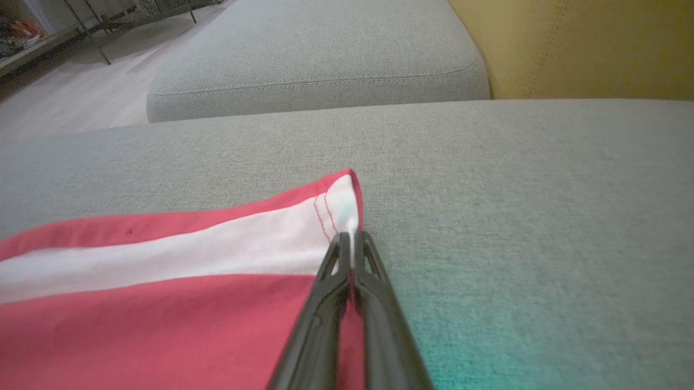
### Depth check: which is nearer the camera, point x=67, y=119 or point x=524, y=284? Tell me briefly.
Point x=524, y=284, it seems.

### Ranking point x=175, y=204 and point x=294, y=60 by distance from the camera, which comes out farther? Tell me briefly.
Point x=294, y=60 is deeper.

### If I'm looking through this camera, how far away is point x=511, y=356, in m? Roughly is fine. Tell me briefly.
The depth is 0.09 meters.

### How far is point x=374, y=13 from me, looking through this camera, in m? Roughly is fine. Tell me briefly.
It's about 0.44 meters away.

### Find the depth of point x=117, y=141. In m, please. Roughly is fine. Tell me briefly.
I'd estimate 0.24 meters.

